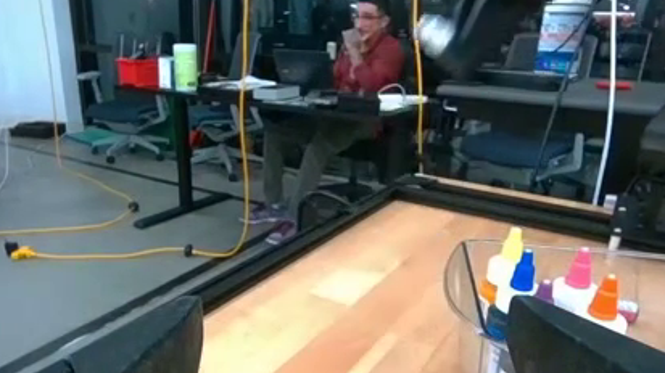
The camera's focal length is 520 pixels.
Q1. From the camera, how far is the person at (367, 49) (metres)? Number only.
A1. 2.55

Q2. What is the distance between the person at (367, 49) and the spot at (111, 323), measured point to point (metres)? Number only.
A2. 1.68

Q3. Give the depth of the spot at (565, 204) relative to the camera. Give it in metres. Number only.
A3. 0.83

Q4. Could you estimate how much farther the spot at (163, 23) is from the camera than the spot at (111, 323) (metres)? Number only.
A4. 2.39

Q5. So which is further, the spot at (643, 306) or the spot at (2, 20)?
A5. spot at (2, 20)

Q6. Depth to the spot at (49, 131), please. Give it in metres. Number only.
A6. 4.67

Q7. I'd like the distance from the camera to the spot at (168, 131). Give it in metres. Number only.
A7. 4.57

